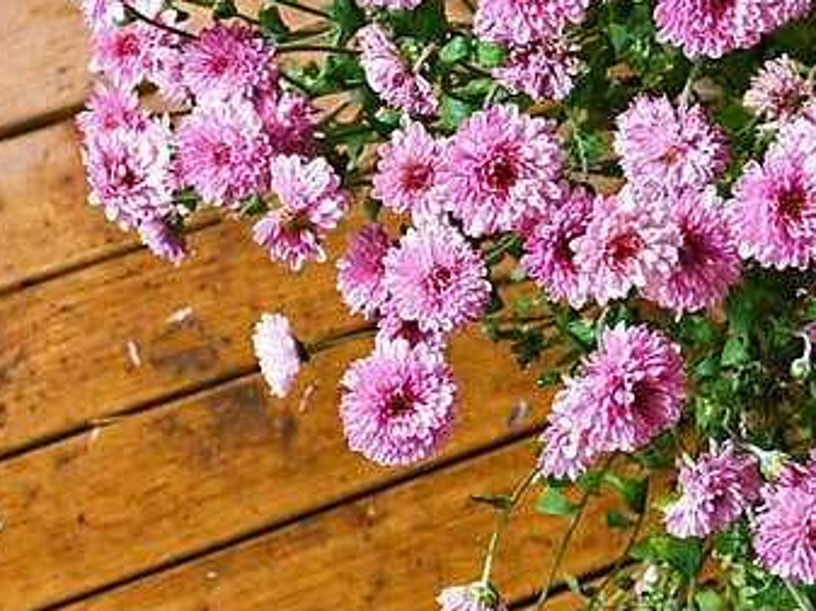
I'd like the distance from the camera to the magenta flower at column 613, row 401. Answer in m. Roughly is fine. 0.9 m
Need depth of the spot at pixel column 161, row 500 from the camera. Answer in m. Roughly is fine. 1.3 m
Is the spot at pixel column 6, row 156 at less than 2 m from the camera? Yes
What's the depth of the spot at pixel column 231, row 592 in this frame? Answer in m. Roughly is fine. 1.3 m
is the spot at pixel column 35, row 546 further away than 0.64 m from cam Yes
